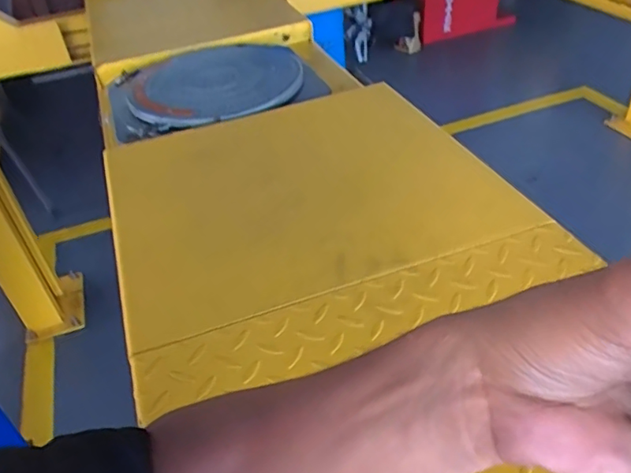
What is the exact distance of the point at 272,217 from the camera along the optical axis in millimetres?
774

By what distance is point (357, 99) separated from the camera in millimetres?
957

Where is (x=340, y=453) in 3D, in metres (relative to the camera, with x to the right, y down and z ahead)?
(0.011, 0.100, 0.251)

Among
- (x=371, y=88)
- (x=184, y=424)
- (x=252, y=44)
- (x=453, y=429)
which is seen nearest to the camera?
(x=453, y=429)

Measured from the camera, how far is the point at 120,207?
2.375 ft

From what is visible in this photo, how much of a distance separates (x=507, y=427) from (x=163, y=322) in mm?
584

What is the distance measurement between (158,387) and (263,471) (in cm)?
25.8

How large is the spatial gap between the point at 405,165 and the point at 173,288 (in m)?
0.422

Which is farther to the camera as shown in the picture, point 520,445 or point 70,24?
point 70,24

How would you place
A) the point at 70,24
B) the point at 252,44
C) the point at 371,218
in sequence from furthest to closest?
the point at 70,24 → the point at 252,44 → the point at 371,218

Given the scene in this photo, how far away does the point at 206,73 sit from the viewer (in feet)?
3.571

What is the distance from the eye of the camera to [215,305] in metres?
0.742

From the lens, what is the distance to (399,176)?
34.52 inches

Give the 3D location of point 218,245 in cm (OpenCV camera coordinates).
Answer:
(-13.3, 1.2, 74.4)

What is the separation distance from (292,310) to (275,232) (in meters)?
0.231

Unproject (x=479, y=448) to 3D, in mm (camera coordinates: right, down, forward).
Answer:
(63, 81, 212)

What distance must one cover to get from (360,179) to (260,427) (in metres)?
0.620

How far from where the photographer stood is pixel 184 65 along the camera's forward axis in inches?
44.88

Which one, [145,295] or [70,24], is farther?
[70,24]

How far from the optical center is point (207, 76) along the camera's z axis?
1.077m

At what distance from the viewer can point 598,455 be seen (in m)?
0.192

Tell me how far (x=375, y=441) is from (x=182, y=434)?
0.440 feet

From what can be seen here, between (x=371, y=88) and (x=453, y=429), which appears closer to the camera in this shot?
(x=453, y=429)
